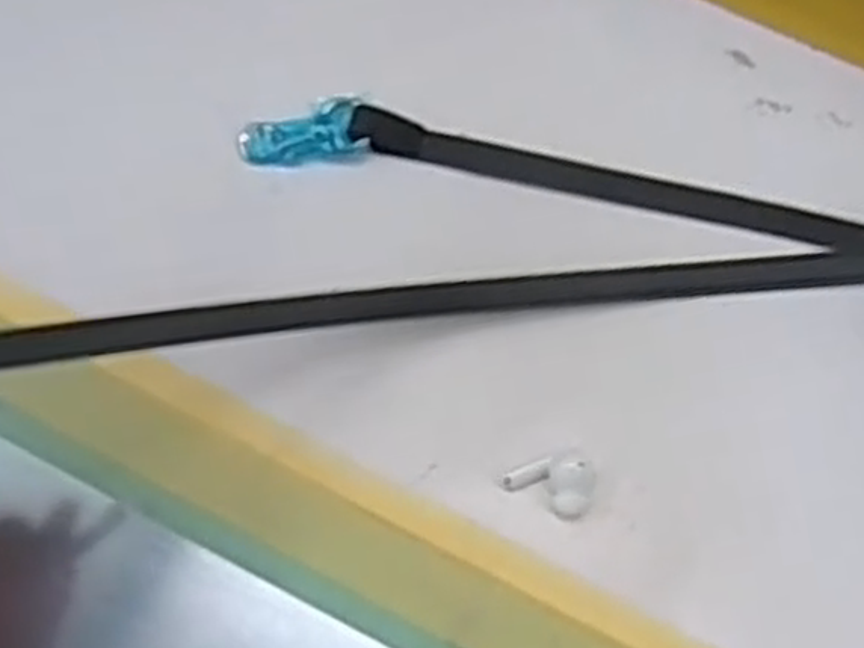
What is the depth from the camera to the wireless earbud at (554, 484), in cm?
38.1
